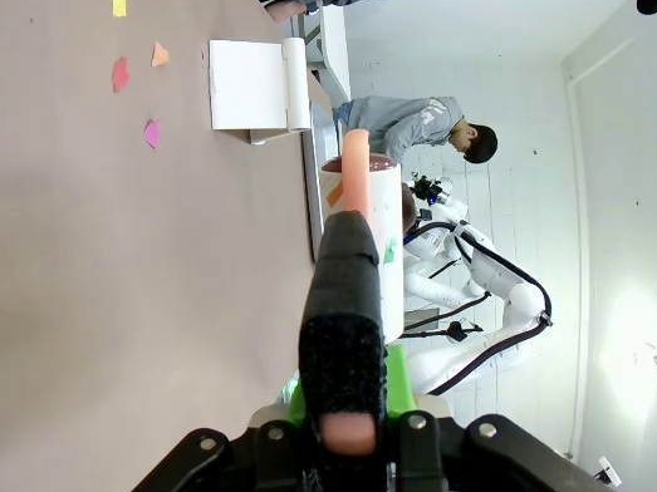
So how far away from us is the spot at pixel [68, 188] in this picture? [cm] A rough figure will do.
Roughly 25cm.
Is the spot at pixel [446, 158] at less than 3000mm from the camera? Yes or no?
No.
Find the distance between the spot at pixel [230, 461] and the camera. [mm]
Roughly 98mm.
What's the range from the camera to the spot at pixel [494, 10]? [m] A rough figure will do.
Roughly 2.98m.
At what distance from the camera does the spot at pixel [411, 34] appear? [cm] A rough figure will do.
Roughly 360cm.
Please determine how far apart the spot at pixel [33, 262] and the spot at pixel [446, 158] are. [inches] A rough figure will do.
Roughly 161in.
